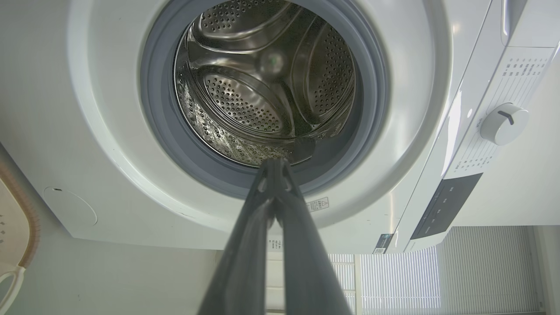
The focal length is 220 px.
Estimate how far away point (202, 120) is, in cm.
65.6
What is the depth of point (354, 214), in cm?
38.9
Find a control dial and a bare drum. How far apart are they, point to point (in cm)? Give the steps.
Control dial: at (503, 124), depth ≈ 27.1 cm
Bare drum: at (262, 88), depth ≈ 68.6 cm
Offset in the image plane ≈ 38.5 cm
Depth offset = 68.6 − 27.1 = 41.5 cm
Distance = √(offset in the image plane² + depth offset²) = √(38.5² + 41.5²) = 56.6 cm
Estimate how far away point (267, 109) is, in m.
0.727
